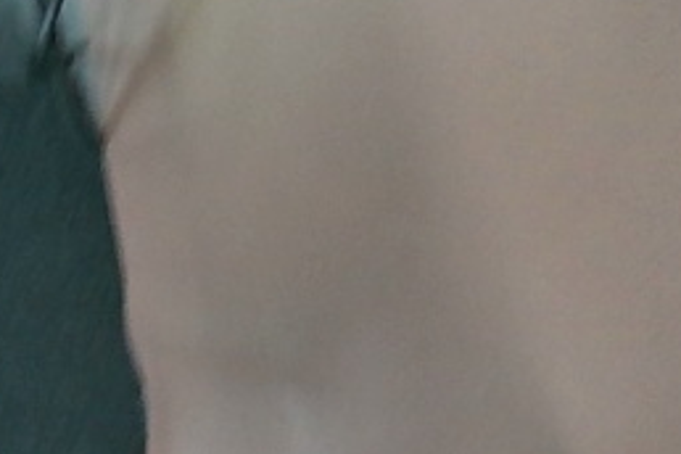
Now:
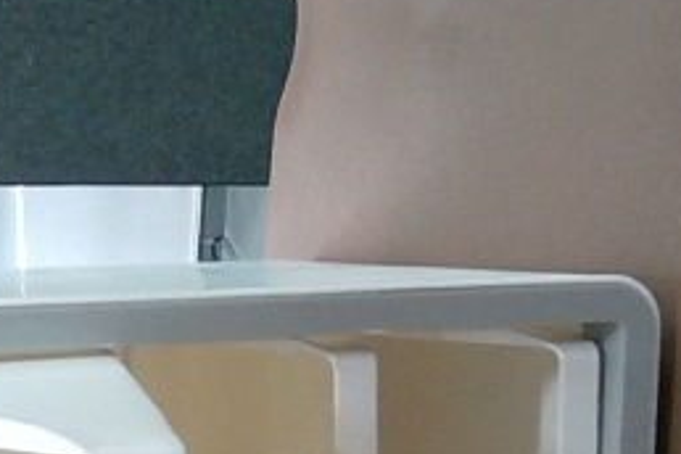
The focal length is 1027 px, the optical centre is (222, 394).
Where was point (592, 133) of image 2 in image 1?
[480, 445]
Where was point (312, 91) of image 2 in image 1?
[179, 435]
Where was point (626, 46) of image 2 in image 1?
[486, 371]
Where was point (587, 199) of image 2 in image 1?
out of view
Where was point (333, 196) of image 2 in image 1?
out of view
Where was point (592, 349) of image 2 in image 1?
out of view
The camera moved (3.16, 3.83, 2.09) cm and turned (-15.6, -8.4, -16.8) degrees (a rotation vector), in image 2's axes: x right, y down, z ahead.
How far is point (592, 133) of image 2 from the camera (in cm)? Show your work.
In image 1: (480, 445)
Lens distortion: small
Without the rotation = (480, 445) rotated by (15.6, 8.4, 16.8) degrees = (665, 262)
Parallax in y = 262 - 133 = 129 px
Pixels from centre = 262 - 394 = -132 px
Depth = (focal length * move down - pixels from centre * move ahead) / parallax = (1027 * 3.83 - (-132) * 2.09) / 129 = (3933.41 - (-275.88)) / 129 = 4209.29 / 129 = 32.6 cm
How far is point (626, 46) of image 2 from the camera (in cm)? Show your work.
In image 1: (486, 371)
Lens distortion: small
Without the rotation = (486, 371) rotated by (15.6, 8.4, 16.8) degrees = (703, 187)
Parallax in y = 187 - 46 = 141 px
Pixels from centre = 187 - 394 = -207 px
Depth = (focal length * move down - pixels from centre * move ahead) / parallax = (1027 * 3.83 - (-207) * 2.09) / 141 = (3933.41 - (-432.63)) / 141 = 4366.04 / 141 = 31.0 cm
